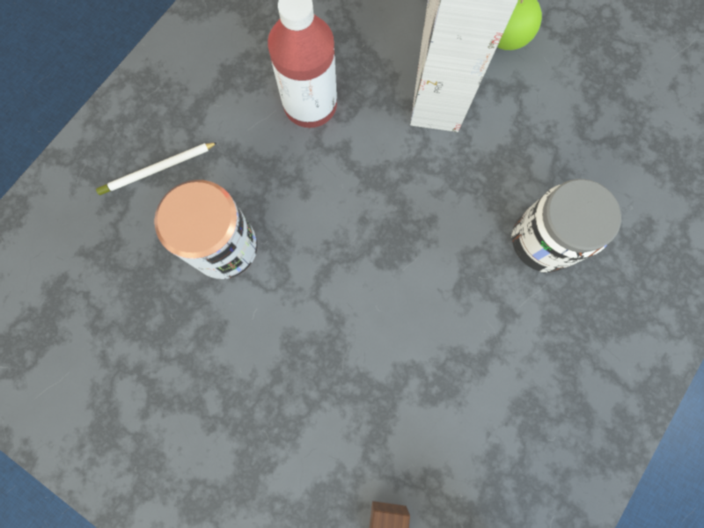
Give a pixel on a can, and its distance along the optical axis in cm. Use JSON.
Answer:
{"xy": [206, 229], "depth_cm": 43.5}

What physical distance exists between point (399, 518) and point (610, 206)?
1.147 ft

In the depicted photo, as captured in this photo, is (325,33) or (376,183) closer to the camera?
(325,33)

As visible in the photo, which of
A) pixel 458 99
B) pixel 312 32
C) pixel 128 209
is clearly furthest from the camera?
pixel 128 209

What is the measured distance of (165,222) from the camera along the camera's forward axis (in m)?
0.436

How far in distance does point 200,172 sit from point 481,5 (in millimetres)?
345

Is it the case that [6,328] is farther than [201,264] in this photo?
Yes

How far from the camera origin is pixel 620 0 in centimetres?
61.4

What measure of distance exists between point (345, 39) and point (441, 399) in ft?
1.442

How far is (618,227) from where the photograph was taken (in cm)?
44.8

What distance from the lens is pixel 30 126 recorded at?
126.7cm

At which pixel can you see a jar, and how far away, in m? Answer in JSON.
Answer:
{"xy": [567, 225], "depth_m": 0.448}

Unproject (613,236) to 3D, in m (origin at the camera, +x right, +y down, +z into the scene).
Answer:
(0.239, -0.025, 0.447)

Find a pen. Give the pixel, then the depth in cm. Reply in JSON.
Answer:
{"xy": [154, 168], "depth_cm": 55.5}

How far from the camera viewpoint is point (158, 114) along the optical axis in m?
0.578

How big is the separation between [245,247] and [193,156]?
0.487 ft

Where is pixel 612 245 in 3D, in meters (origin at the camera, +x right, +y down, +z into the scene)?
(0.291, -0.020, 0.547)

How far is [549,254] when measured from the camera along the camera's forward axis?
47.9 cm

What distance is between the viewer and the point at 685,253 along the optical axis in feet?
1.790

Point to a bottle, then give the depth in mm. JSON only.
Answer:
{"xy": [304, 63], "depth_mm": 461}

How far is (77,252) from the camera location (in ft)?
1.782
